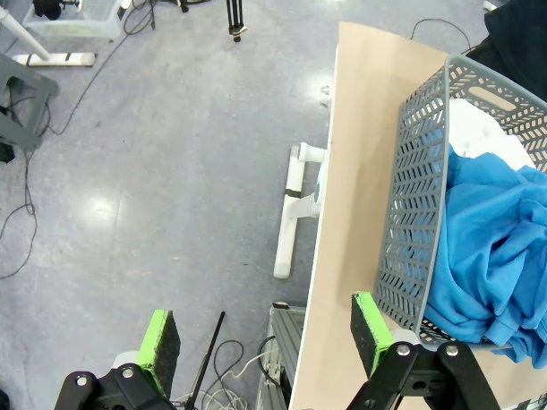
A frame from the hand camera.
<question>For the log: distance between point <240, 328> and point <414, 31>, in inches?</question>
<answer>64.0 inches.</answer>
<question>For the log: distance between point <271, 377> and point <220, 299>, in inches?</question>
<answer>14.3 inches.</answer>
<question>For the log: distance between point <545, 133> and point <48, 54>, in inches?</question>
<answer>67.9 inches.</answer>
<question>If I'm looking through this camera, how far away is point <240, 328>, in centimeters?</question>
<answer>123.3 centimeters.</answer>
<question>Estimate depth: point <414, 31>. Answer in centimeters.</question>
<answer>138.2 centimeters.</answer>
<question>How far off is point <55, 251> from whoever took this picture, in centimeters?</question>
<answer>116.7 centimeters.</answer>
